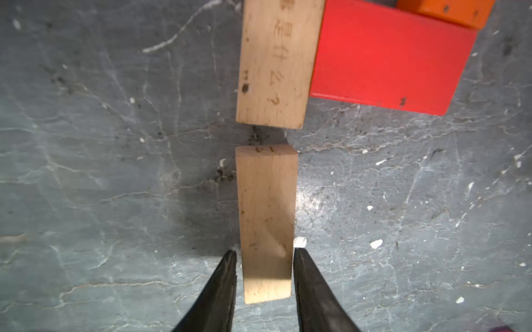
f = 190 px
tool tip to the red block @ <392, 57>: 10 cm
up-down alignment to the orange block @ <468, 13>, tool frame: 10 cm up
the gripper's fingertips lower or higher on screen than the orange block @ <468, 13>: lower
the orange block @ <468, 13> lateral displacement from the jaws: 7 cm right
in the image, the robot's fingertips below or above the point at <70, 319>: above
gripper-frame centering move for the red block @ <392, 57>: 4 cm right / 9 cm up
